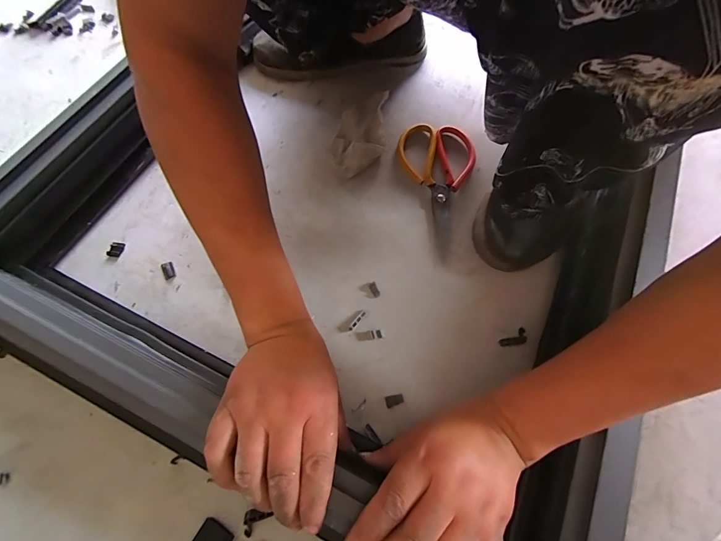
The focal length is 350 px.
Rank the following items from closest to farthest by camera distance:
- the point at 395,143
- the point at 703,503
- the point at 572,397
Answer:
1. the point at 572,397
2. the point at 703,503
3. the point at 395,143

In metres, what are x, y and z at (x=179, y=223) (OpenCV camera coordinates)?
(-0.210, -0.055, 0.411)

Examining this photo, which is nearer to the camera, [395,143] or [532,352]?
[532,352]

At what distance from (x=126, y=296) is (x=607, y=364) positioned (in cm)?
43.3

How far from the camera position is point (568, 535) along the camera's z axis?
24.9 centimetres

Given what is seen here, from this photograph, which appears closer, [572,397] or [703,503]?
[572,397]

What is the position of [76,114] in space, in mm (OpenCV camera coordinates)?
(-295, -162, 368)

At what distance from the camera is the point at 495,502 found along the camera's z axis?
240 millimetres

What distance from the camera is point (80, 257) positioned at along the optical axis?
38.7cm

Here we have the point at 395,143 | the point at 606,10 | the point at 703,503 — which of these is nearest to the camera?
the point at 606,10

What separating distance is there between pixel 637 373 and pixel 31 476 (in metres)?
0.481

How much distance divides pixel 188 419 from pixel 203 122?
25.8cm

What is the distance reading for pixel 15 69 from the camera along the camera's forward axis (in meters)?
0.491

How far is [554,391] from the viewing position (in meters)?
0.252

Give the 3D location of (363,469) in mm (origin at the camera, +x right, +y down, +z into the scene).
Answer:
(3, 165, 292)

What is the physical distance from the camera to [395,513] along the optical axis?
226mm

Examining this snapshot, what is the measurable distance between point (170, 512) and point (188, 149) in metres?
0.300

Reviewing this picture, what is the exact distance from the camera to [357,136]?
18.42 inches

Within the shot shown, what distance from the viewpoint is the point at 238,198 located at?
268mm

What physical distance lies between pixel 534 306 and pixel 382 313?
6.63 inches

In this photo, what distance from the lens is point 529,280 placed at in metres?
0.404

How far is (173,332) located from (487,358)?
0.323 metres

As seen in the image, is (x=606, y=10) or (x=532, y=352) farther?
(x=532, y=352)
